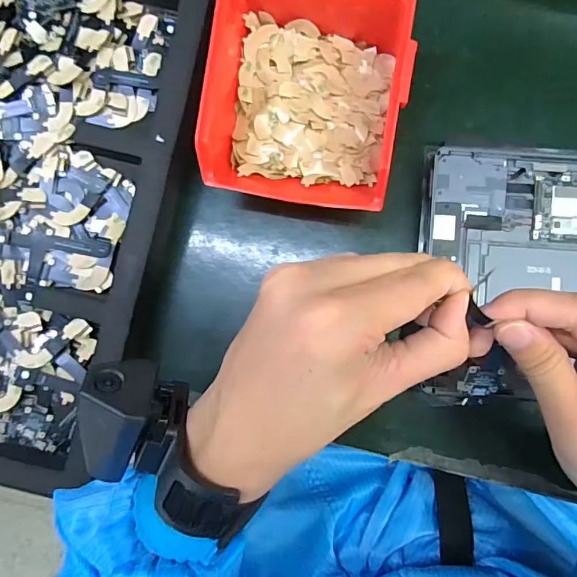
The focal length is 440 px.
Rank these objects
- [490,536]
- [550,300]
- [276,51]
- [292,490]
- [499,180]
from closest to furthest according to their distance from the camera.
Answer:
[550,300] → [499,180] → [276,51] → [490,536] → [292,490]

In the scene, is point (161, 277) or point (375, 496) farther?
point (375, 496)

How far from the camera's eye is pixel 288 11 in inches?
12.31

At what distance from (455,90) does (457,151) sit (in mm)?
58

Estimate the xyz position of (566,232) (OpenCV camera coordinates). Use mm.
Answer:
(189, -38, 276)

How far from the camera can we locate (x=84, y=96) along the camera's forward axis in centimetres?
33.8

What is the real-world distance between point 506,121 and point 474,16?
3.13 inches

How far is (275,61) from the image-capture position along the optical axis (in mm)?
311

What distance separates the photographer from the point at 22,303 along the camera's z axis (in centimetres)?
33.3

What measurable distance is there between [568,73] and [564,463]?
28.2cm

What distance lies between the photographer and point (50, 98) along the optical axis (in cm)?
33.8

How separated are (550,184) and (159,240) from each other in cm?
27.3

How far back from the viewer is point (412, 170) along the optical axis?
0.31 meters

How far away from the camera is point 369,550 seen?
36.8 cm

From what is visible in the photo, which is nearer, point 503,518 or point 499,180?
point 499,180

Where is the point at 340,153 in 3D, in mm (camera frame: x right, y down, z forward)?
(39, -96, 313)

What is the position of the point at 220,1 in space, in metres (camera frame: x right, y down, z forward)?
(-0.039, -0.173, 0.278)

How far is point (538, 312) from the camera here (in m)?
0.18

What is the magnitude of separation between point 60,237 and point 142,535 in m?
0.21

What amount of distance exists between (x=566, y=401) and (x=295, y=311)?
0.13 m

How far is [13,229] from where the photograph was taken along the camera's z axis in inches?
13.24

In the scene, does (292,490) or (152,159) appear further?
(292,490)

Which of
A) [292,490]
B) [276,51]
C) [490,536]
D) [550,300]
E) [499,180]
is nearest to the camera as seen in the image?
[550,300]
